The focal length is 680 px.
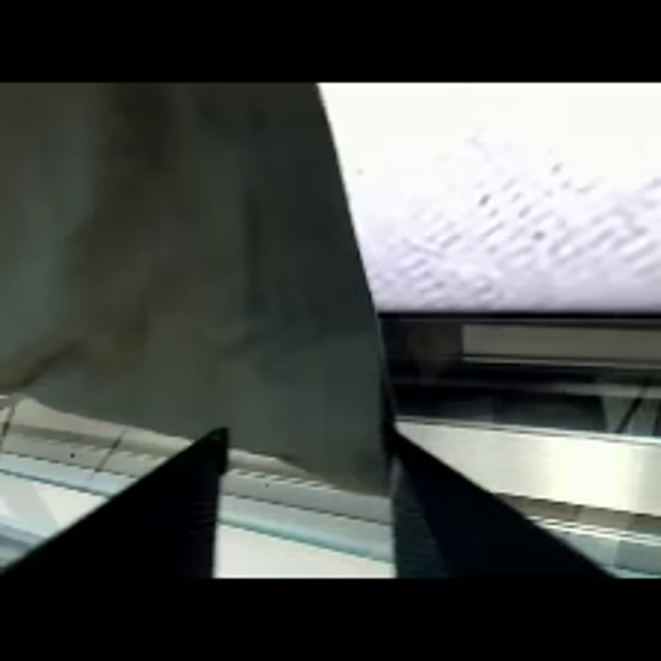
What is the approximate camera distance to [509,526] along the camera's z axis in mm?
113

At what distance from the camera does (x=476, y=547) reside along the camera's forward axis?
107 mm

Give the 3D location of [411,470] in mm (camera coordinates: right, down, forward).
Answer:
(26, 21, 139)

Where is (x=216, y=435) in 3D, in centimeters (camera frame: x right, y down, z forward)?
(-1.7, 1.6, 16.1)

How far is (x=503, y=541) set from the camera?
108 millimetres

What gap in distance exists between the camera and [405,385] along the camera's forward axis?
0.158 m

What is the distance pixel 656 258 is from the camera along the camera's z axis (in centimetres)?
11.5

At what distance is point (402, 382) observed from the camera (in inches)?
6.20

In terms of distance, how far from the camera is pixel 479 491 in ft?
0.419

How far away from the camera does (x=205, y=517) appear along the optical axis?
0.467ft

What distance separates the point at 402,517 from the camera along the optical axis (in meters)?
0.145
